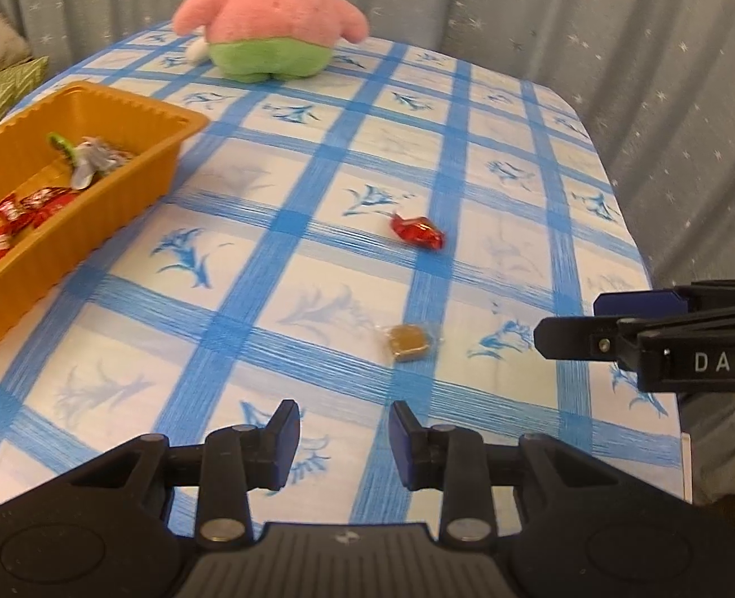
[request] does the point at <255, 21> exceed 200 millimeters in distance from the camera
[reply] yes
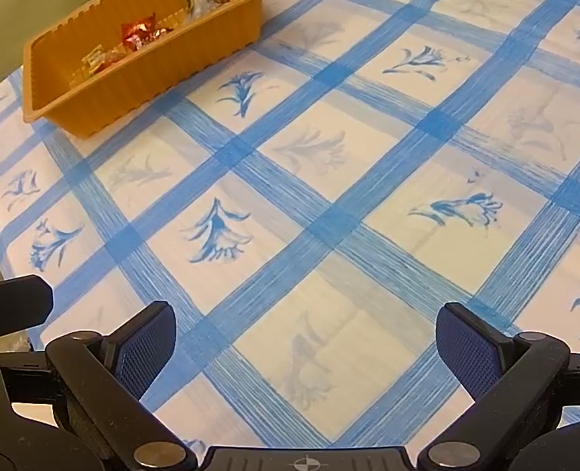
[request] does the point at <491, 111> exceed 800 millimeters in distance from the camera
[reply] no
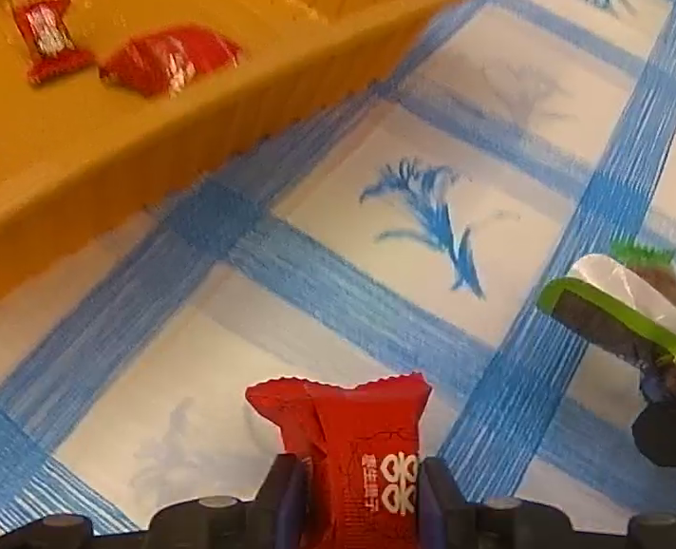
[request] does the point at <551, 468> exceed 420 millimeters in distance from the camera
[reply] no
